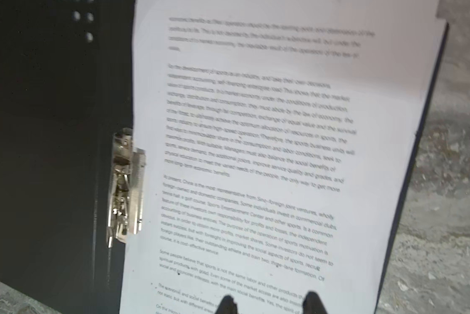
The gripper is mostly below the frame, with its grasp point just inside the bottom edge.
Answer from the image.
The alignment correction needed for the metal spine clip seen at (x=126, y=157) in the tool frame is 11.9 cm to the left and 2.9 cm down.
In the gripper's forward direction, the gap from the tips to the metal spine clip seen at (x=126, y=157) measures 15.7 cm.
